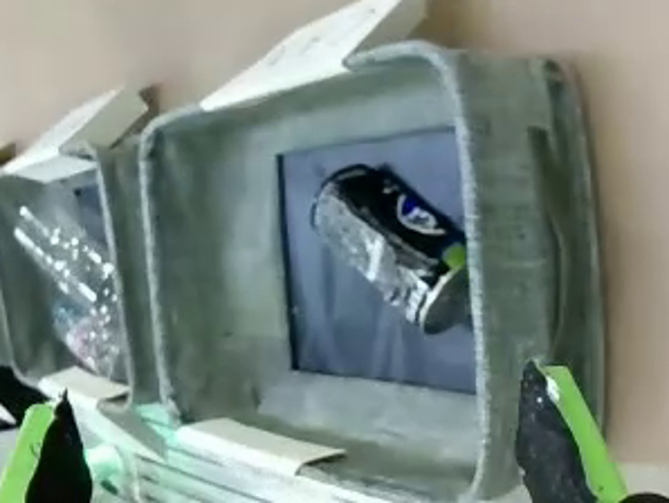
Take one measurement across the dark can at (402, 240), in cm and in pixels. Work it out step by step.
Actual size: about 5.2 cm
Opposite edges: (369, 277), (433, 208)
Size in pixels = sqrt((433 - 369)^2 + (277 - 208)^2) = 94 px
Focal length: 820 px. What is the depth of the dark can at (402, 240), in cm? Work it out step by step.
Depth = focal length * actual size / size in pixels = 820 * 5.2 / 94 = 45.4 cm
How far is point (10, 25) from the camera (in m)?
1.089
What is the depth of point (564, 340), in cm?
36.0
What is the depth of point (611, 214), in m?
0.372
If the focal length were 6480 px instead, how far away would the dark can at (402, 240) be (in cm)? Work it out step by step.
Depth = focal length * actual size / size in pixels = 6480 * 5.2 / 94 = 358.5 cm
